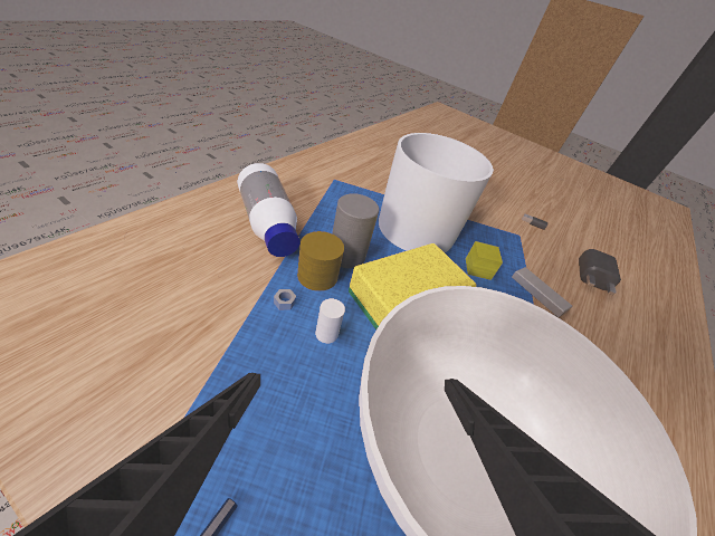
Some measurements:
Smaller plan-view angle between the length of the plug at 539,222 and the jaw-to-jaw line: 25°
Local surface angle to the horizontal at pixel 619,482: 62°
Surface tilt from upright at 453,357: 44°
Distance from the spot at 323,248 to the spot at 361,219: 4.1 cm
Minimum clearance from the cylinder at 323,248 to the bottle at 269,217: 0.8 cm
